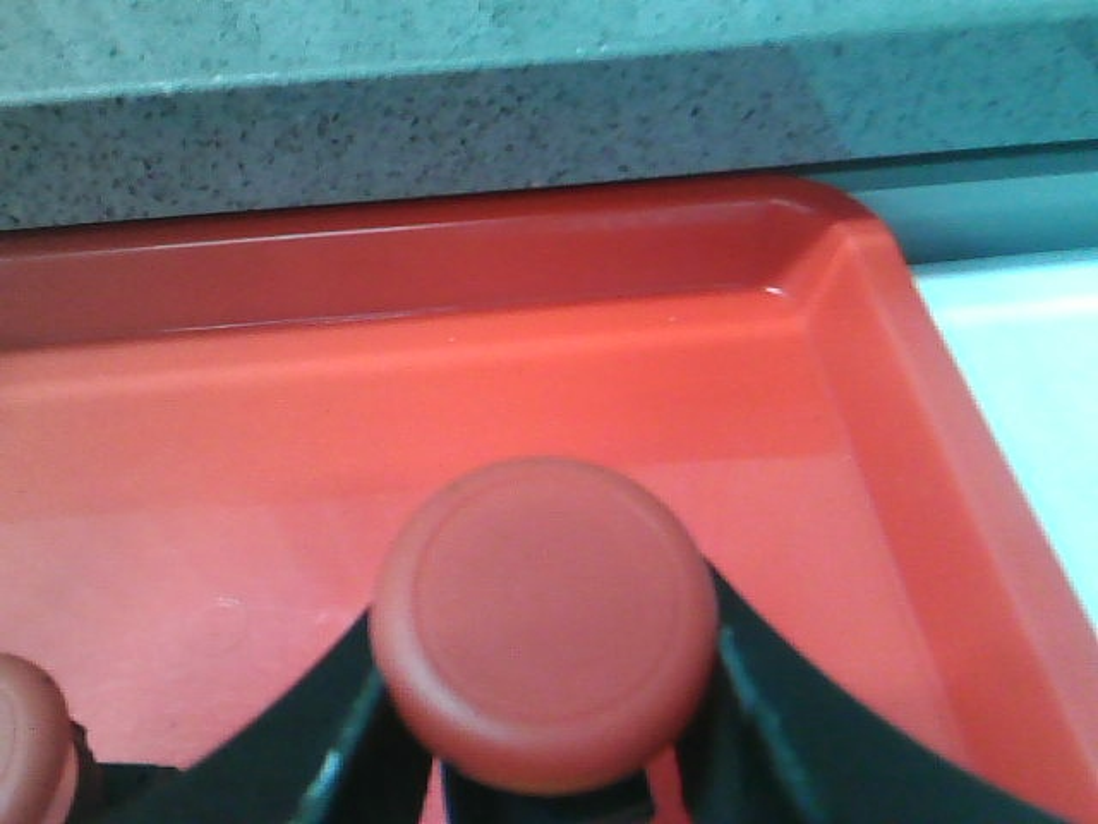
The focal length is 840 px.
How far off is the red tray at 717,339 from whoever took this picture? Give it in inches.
around 10.4 in

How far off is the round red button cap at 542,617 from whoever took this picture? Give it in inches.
around 3.2 in

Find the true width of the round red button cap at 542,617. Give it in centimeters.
around 3.3 cm

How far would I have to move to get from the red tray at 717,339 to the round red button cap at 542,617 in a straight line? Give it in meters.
around 0.195 m

